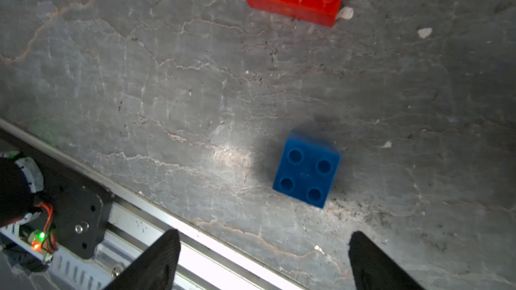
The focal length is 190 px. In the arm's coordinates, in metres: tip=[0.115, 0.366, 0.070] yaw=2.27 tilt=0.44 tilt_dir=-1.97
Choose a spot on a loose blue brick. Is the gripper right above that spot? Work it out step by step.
Loose blue brick: at (305, 168)
Where the gripper would land: (284, 191)
Error right in the image ≈ 0.017 m
Error up in the image ≈ 0.028 m
Image right, in the arm's axes = (cos(yaw), sin(yaw)) = (cos(2.27), sin(2.27)) = (-0.644, 0.765)
Image up, in the arm's axes = (-sin(yaw), cos(yaw)) = (-0.765, -0.644)
Move = error right * image right + error up * image up = 0.017 * (-0.644, 0.765) + 0.028 * (-0.765, -0.644) = (-0.032, -0.005) m
Goal = tip + move = (0.115, 0.366) + (-0.032, -0.005) = (0.083, 0.361) m
Length of the move = sqrt((-0.032)^2 + (-0.005)^2) = 0.032 m
Lined up (within 0.02 m)? 0.032 >= 0.02, so no
